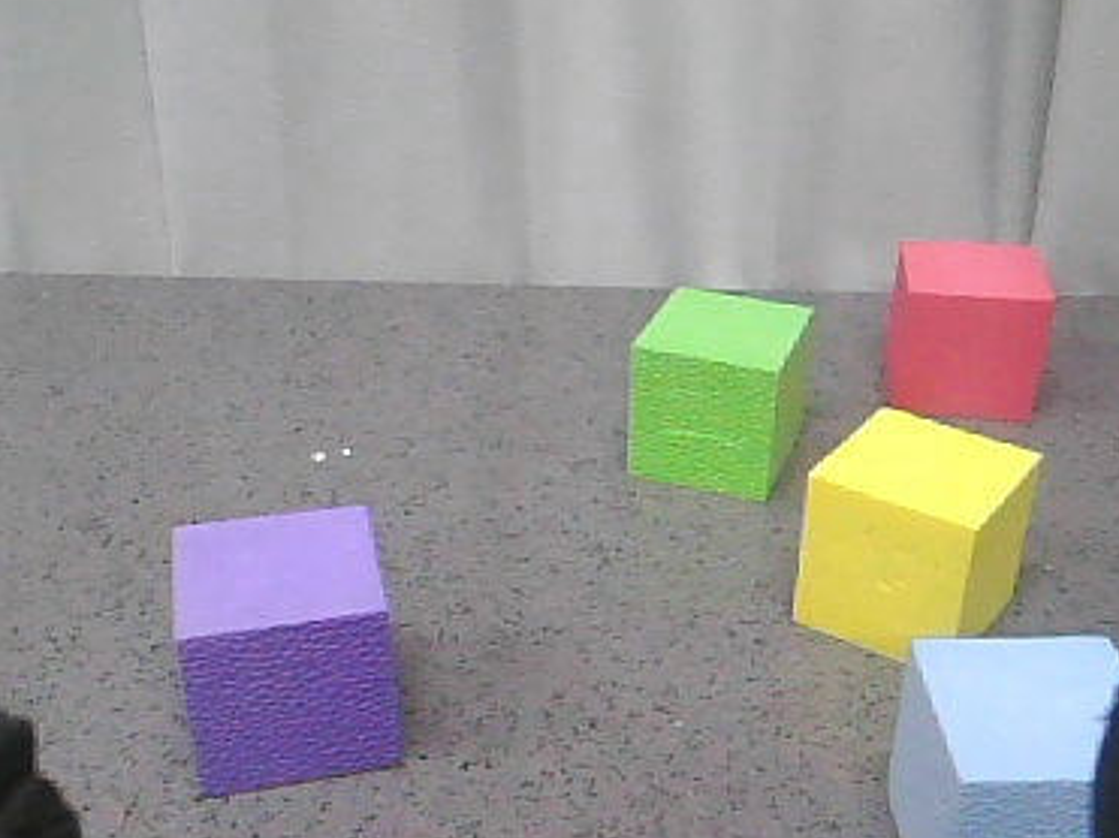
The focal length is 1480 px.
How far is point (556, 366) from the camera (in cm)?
68.7
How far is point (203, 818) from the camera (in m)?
0.436
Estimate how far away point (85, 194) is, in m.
0.740
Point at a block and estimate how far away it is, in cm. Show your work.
Location: (282, 622)
Endpoints: (263, 518), (309, 779)
Size in pixels = sqrt((309 - 263)^2 + (779 - 518)^2) = 265 px
Physical size ≈ 8.1 cm
Depth = focal length * physical size / size in pixels = 1480 * 8.1 / 265 = 45.2 cm
